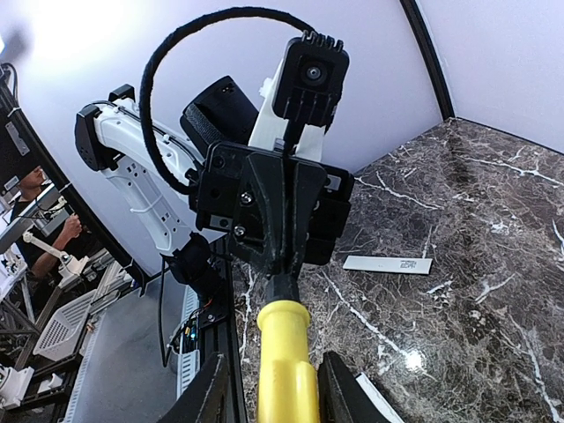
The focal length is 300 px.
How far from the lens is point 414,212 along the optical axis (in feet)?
1.68

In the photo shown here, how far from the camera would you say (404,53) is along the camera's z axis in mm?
681

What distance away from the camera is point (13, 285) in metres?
2.44

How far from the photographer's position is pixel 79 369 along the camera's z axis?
611 mm

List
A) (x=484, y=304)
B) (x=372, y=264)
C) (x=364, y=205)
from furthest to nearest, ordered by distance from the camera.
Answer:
(x=364, y=205) → (x=372, y=264) → (x=484, y=304)

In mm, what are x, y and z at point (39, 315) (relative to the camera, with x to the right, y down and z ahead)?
(-2779, 1227, 2693)

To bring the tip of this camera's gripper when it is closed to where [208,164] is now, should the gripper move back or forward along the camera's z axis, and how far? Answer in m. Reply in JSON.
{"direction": "forward", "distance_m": 0.092}

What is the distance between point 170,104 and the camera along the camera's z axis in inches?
25.19

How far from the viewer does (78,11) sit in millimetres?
497

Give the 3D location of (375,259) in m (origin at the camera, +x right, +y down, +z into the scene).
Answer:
(0.166, 0.077, 0.469)

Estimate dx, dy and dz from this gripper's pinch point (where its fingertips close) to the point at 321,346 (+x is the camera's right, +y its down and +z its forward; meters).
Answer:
(0.067, 0.137, 0.301)

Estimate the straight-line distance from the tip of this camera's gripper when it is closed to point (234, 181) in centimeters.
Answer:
12.4

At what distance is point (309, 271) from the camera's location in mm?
536

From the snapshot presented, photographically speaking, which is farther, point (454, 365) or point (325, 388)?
point (454, 365)

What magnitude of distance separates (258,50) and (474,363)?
0.70 m

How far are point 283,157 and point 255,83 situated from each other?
549mm

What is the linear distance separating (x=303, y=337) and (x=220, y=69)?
0.67 metres

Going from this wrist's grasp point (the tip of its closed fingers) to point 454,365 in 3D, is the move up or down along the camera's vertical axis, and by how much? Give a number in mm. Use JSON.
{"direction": "down", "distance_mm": 123}

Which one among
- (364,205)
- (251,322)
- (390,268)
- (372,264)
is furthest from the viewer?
(364,205)

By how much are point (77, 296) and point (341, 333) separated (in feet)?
4.11

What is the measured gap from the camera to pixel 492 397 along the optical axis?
8.59 inches

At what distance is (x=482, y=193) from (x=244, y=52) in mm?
576

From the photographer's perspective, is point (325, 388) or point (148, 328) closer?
point (325, 388)

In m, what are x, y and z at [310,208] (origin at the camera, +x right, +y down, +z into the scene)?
(0.018, -0.002, 0.148)

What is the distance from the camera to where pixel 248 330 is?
19.23 inches

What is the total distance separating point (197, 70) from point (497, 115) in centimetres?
71.8

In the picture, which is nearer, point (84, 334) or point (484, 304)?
point (484, 304)
